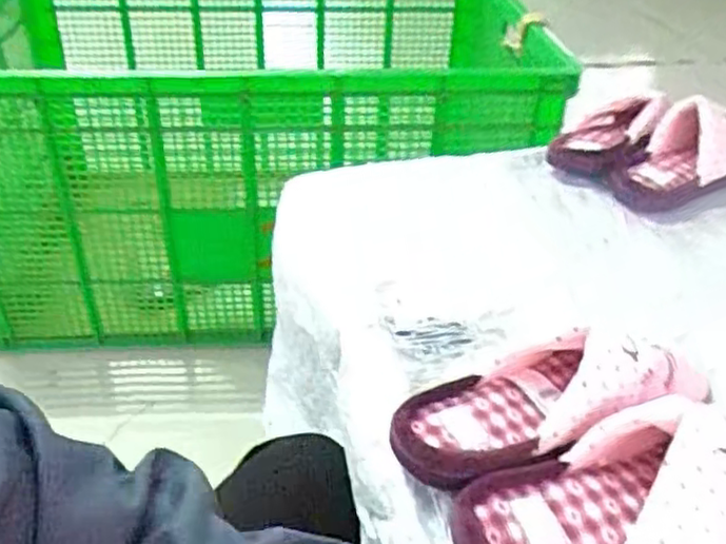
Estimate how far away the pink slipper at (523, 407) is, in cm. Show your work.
Edges: (399, 463), (686, 358)
True size parallel to the image plane ≈ 20.7 cm
Size in the image = √((686 - 399)² + (463 - 358)²) = 306 px
Focal length ≈ 720 px
Distance from the camera = focal length · true size / size in the image = 720 · 20.7 / 306 = 48.7 cm
